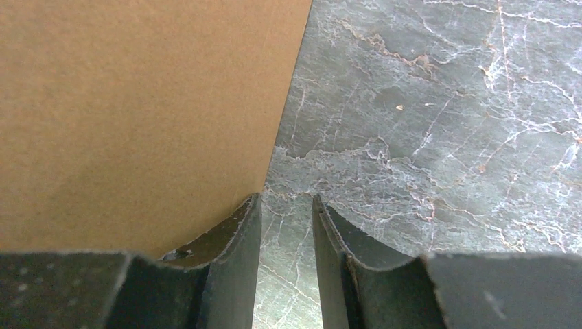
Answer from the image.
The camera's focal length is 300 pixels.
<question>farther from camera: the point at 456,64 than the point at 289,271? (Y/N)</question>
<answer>N</answer>
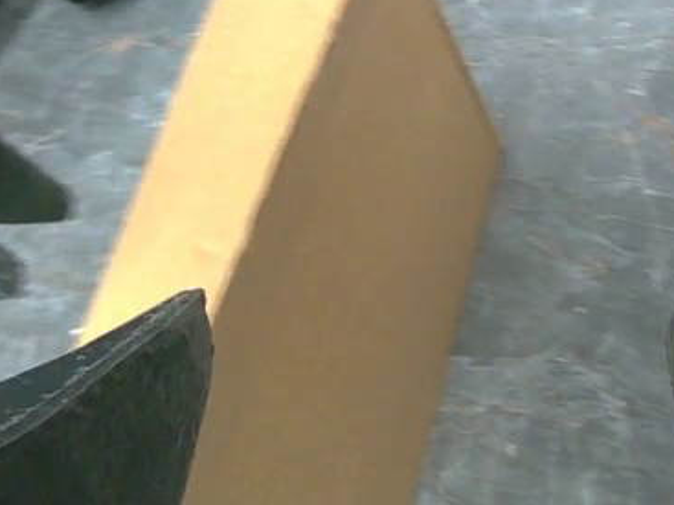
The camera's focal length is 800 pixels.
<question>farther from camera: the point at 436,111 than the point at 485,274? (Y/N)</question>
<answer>N</answer>
